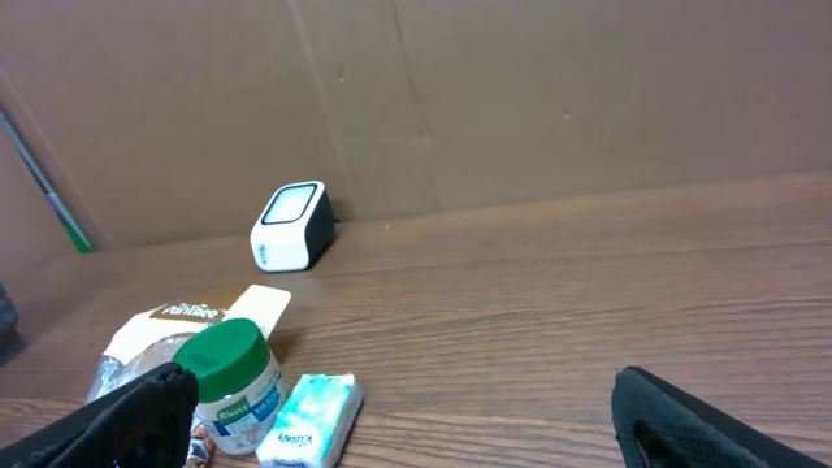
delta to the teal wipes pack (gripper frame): 0.07m left; 0.18m down; 0.13m forward
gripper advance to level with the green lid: 0.17m
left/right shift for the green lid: 0.14m left
